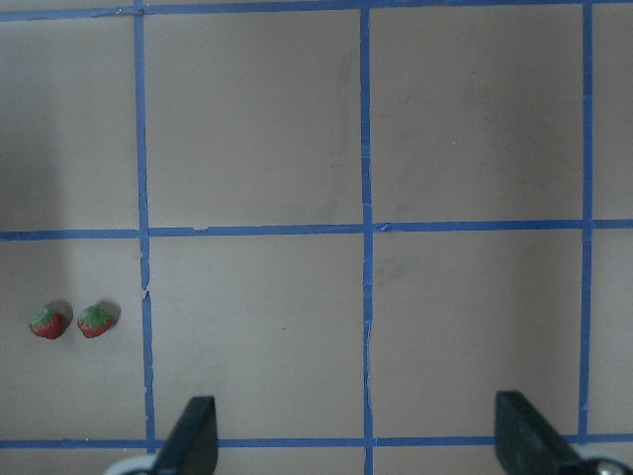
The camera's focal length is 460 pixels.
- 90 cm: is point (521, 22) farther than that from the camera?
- no
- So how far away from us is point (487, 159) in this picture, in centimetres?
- Its depth is about 49.4 cm.
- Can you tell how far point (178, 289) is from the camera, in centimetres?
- It's roughly 50.6 cm from the lens.
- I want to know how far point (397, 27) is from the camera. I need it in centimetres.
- It's about 48.8 cm away.
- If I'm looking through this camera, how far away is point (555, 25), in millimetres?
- Maybe 485 mm.
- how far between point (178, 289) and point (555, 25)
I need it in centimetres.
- Roughly 49.4 cm in a straight line.
